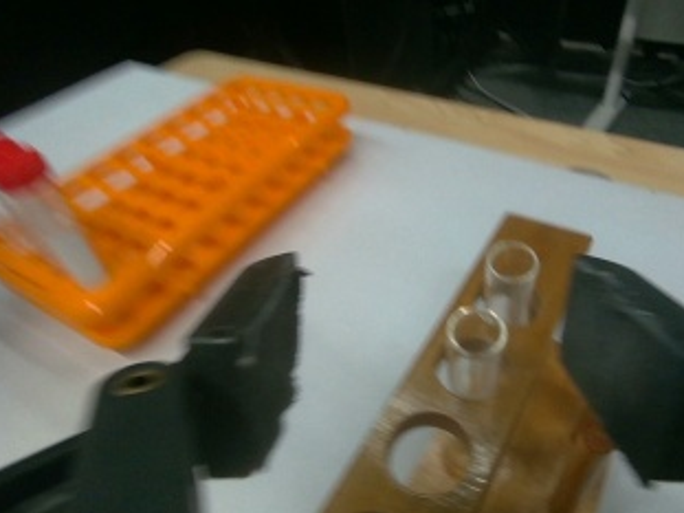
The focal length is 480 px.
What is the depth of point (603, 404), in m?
0.084
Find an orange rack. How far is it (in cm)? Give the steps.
Location: (179, 197)
Opposite edges: (33, 303), (347, 109)
Span in pixels = sqrt((347 - 33)**2 + (303 - 109)**2) = 369 px
True span ~ 23.6 cm
Distance = focal length * true span / span in pixels = 480 * 23.6 / 369 = 30.7 cm
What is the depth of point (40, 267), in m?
0.255
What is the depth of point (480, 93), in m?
1.769
